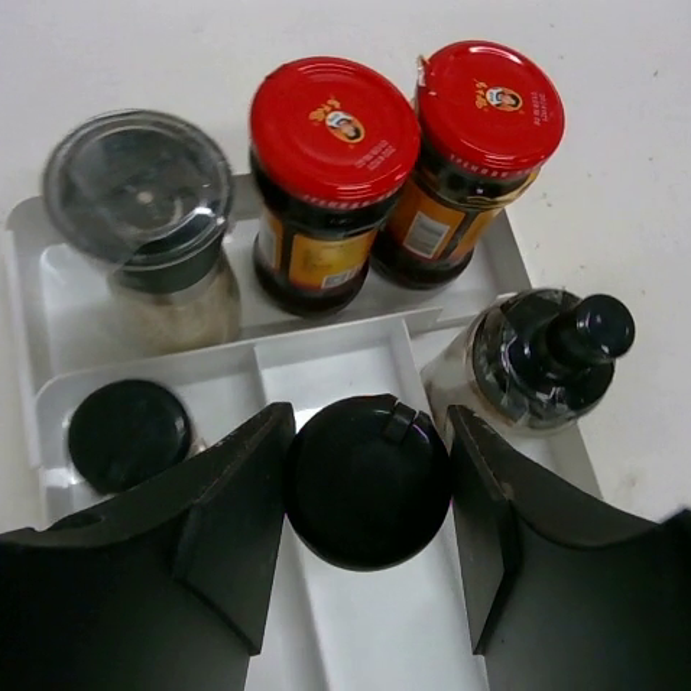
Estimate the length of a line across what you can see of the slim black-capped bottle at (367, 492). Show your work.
Actual size ≈ 4.0 cm
Endpoints: (367, 396), (367, 570)
Size in the image = 570 - 396 = 174 px
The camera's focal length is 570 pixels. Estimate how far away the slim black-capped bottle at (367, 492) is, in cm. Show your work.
Distance from the camera = focal length × actual size / size in the image = 570 × 4.0 / 174 = 13.1 cm
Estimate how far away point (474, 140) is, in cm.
22.5
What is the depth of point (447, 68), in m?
0.23
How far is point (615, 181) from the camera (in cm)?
41.8
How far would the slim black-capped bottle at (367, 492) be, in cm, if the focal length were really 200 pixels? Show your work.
Distance from the camera = focal length × actual size / size in the image = 200 × 4.0 / 174 = 4.6 cm
